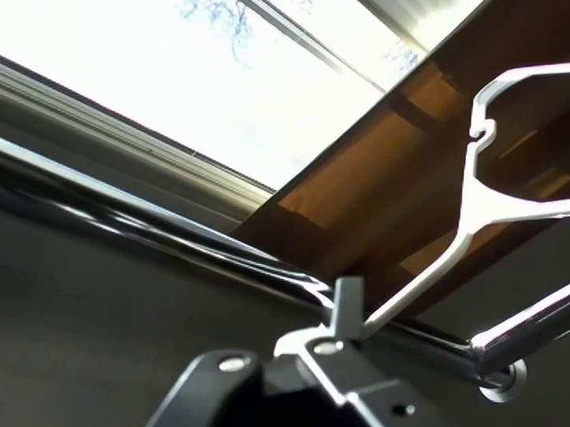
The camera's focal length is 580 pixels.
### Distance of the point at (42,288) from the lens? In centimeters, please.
116

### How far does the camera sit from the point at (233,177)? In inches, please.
49

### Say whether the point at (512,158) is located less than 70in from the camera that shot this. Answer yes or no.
yes

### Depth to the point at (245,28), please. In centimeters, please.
104

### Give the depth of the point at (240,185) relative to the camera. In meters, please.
1.24

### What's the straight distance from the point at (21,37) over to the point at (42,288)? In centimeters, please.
45

